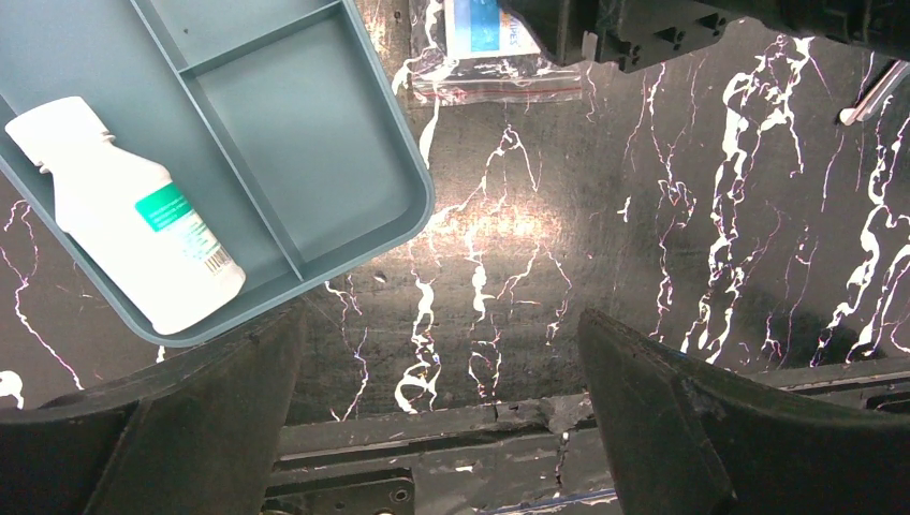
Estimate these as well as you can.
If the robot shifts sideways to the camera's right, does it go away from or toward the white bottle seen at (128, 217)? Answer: away from
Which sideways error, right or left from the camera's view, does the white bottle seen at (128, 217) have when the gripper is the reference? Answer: left
